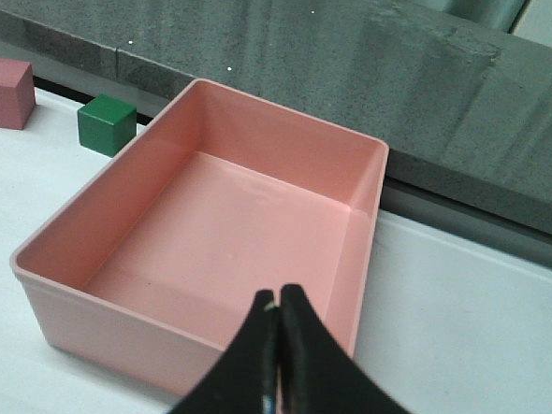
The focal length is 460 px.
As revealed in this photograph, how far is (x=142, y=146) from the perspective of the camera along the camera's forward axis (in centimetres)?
44.0

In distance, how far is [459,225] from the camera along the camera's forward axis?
23.02 inches

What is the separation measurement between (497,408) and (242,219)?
1.011 feet

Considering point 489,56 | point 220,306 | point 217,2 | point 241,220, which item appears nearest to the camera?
point 220,306

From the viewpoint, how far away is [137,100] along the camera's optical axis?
0.600 metres

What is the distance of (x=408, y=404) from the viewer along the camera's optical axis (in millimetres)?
410

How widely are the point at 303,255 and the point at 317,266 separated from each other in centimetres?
2.0

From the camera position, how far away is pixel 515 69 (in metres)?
0.831

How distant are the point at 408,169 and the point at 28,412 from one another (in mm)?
440

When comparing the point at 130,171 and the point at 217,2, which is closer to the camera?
the point at 130,171

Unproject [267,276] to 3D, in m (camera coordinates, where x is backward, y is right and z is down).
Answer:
(-0.471, -0.009, 0.070)

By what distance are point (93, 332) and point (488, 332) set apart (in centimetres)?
39.0

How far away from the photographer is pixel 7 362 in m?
0.360

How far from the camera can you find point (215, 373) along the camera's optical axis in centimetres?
7.7

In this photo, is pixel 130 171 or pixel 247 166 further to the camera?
pixel 247 166

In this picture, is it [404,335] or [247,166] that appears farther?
[247,166]

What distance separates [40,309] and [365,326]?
28.9 centimetres

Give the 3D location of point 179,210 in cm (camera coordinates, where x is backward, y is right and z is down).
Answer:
(-50.8, -10.7, 0.4)

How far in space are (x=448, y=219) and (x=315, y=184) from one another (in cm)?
17.3

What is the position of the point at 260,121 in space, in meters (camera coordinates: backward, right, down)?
(-0.543, -0.018, -0.102)

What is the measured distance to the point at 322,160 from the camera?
0.553 meters

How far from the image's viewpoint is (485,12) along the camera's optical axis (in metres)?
0.974

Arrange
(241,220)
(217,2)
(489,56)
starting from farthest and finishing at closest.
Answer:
(489,56), (217,2), (241,220)
